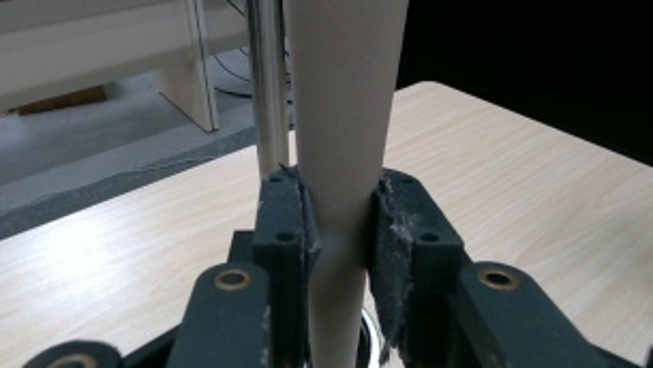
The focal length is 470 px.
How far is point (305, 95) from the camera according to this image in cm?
8.3

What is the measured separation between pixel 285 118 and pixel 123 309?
0.268 metres

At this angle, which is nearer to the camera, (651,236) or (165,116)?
(651,236)

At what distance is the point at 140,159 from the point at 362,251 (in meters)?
1.855

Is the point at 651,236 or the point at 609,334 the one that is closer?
the point at 609,334

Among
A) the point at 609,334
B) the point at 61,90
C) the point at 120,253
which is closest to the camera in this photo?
the point at 609,334

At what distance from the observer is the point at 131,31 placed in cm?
158.2

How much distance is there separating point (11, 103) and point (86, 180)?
0.370 m

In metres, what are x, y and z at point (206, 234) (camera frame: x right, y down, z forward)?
(-0.127, 0.053, 0.485)

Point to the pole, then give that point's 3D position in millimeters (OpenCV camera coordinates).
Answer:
[264,46], at (-30, -65, 218)

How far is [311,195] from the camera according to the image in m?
0.097

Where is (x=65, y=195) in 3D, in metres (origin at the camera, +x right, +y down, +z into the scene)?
(-0.937, 0.043, 1.609)

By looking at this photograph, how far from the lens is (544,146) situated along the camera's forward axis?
2.087 feet

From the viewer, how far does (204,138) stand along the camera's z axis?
76.74 inches

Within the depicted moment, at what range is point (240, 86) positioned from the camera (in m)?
2.326

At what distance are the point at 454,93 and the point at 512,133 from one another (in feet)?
0.464

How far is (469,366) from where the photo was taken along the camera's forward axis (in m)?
0.075

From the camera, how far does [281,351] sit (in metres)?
0.082
